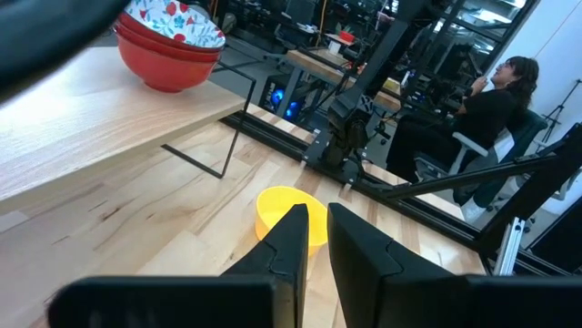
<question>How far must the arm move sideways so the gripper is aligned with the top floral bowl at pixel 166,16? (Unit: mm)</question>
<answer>170 millimetres left.</answer>
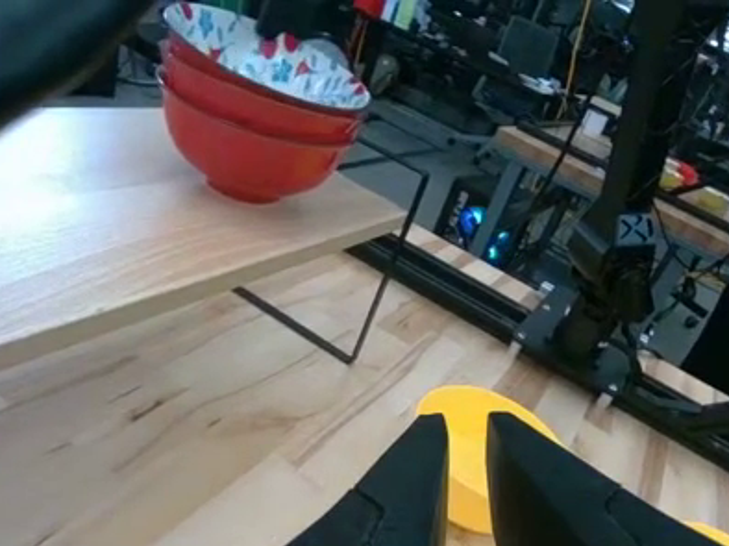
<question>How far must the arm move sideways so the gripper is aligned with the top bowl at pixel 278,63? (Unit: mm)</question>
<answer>98 millimetres left.</answer>
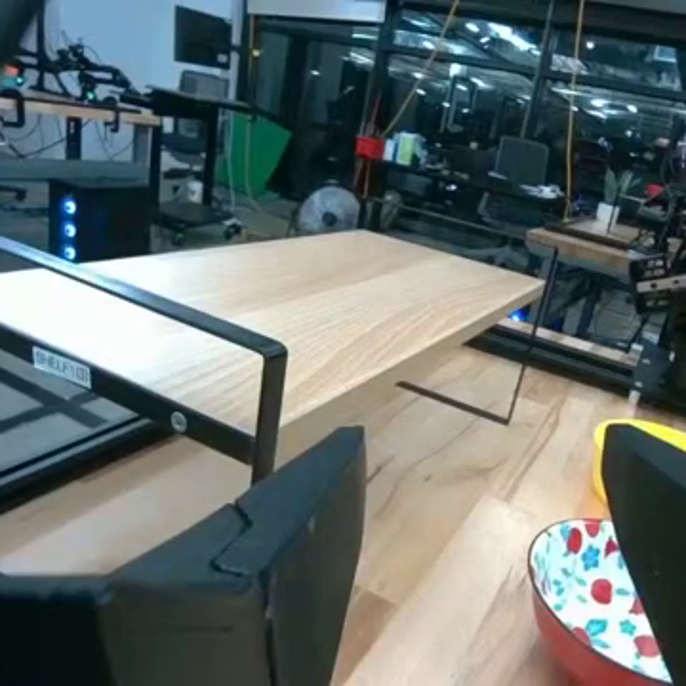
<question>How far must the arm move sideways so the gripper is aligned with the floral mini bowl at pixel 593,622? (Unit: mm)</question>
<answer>82 millimetres right.</answer>
